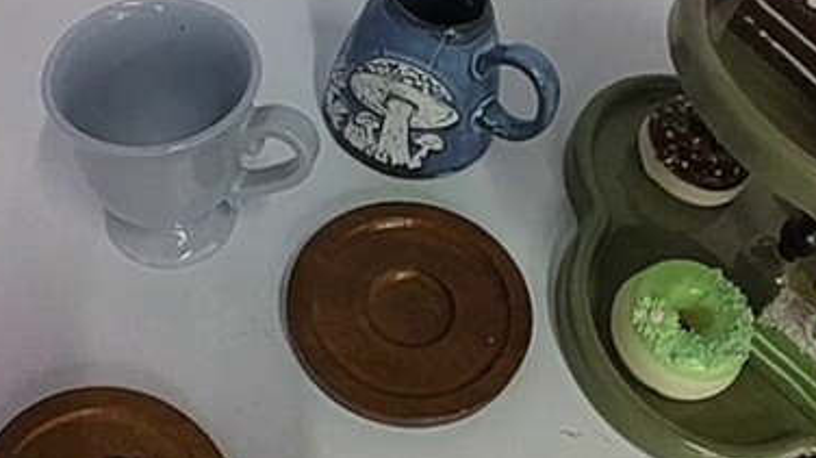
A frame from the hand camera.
**The white mug lands on which side, left or right, if the image is flipped side-to-side?**
right

**Pulling the white mug to centre it in the picture: is the leading edge its left or right side?**
right

